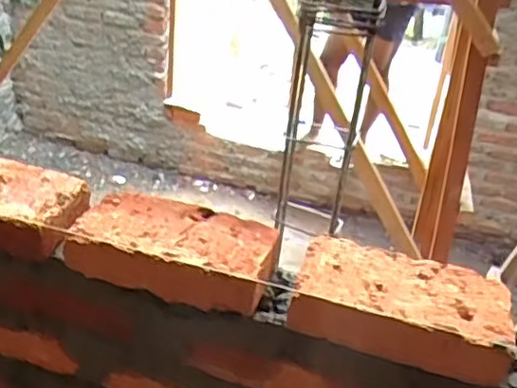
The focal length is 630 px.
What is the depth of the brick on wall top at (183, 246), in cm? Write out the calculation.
Opposite edges: (73, 223), (269, 277)
Actual size ≈ 20.6 cm
Size in the image = sqrt((269 - 73)^2 + (277 - 223)^2) = 203 px
Depth = focal length * actual size / size in the image = 630 * 20.6 / 203 = 63.9 cm
